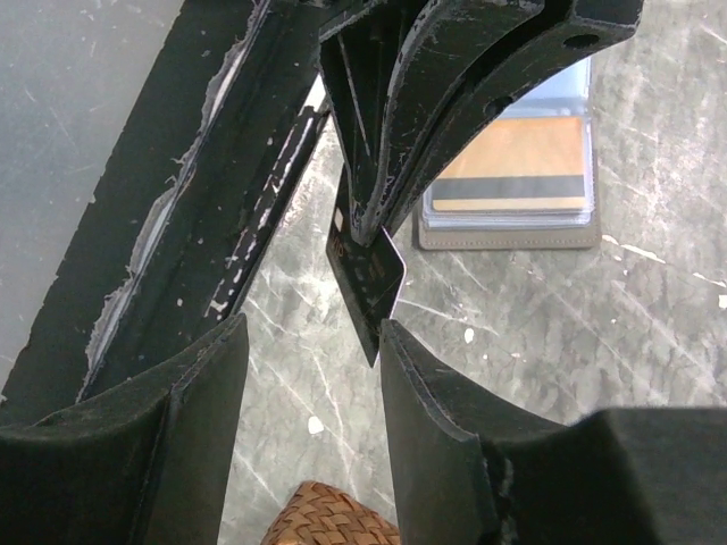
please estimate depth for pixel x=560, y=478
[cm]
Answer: Maybe 4.0 cm.
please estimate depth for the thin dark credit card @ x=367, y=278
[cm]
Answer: Maybe 20.1 cm.
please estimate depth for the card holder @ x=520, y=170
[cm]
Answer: Maybe 29.2 cm.
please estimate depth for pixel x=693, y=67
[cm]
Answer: Maybe 30.4 cm.
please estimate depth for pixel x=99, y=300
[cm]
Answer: Maybe 30.6 cm.
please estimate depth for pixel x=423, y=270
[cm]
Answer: Maybe 30.1 cm.
